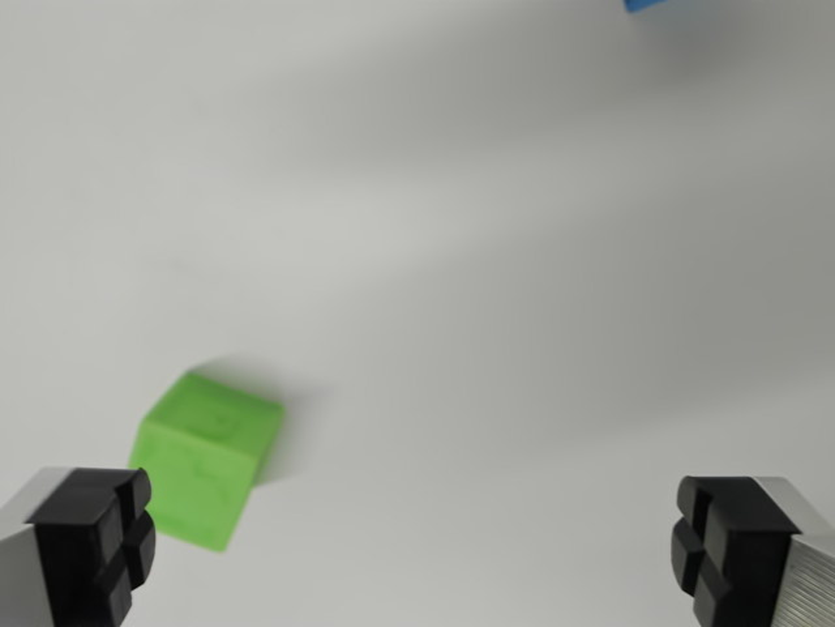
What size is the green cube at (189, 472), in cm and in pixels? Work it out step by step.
Physical span ≈ 7.5 cm
Opposite edges: (164, 532), (226, 387)
Span in pixels = sqrt((226 - 164)^2 + (532 - 387)^2) = 158 px
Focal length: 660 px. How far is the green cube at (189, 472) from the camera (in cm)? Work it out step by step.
Depth = focal length * physical span / span in pixels = 660 * 7.5 / 158 = 31.3 cm
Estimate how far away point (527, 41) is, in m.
0.294
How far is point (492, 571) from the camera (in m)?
0.381
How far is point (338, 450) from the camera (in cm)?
35.9
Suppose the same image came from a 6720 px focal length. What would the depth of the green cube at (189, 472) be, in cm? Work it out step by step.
Depth = focal length * physical span / span in pixels = 6720 * 7.5 / 158 = 319.0 cm
